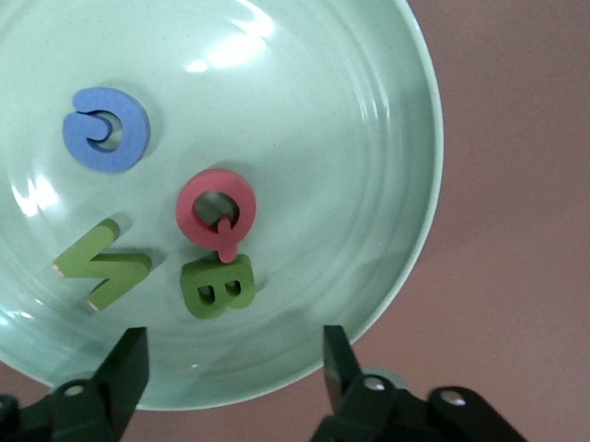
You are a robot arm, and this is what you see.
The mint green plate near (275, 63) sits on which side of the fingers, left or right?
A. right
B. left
A
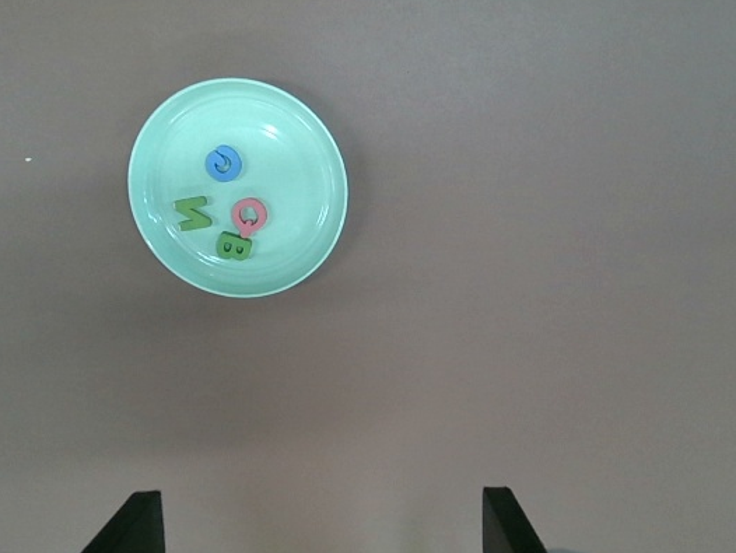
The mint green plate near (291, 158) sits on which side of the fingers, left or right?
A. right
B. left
B
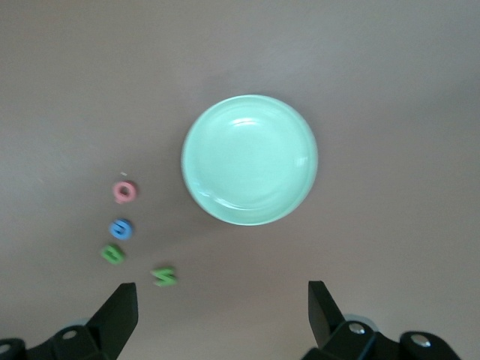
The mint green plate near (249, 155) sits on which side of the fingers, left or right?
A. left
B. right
B
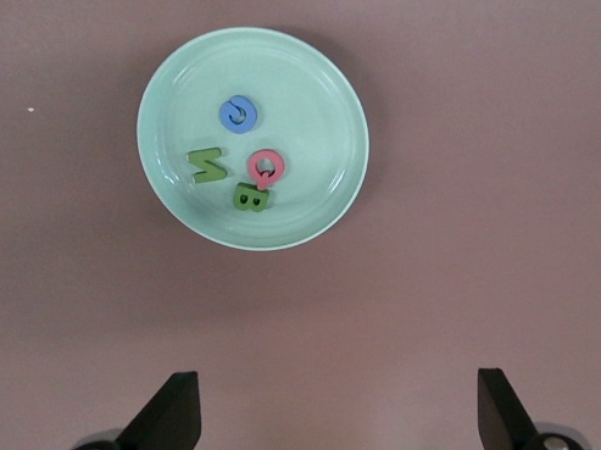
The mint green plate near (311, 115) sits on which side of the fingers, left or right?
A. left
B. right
A
